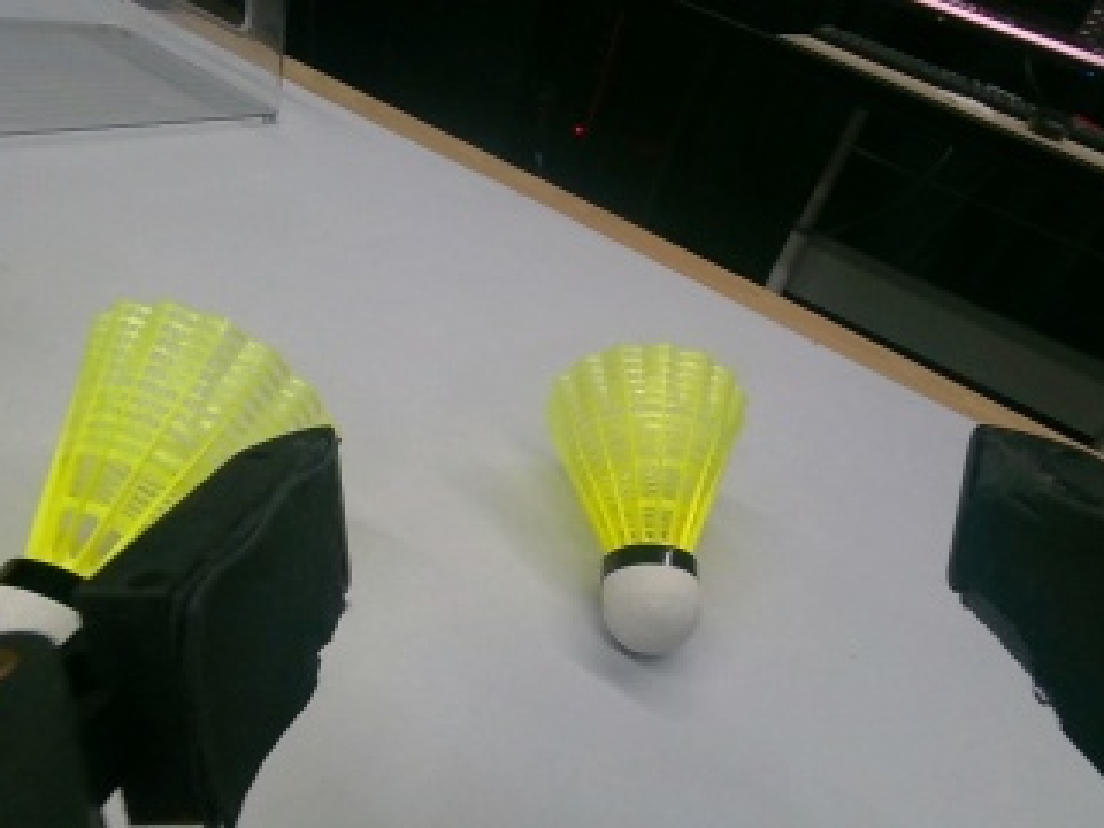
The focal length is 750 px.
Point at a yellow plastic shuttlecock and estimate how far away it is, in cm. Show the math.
Position in the image: (646, 405)
Edge pixels: (646, 346), (646, 653)
Span in pixels = 653 - 346 = 307 px
True span: about 8.4 cm
Distance = focal length * true span / span in pixels = 750 * 8.4 / 307 = 20.5 cm
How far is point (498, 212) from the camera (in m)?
0.43
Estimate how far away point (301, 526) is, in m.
0.08
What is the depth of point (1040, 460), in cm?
8.1
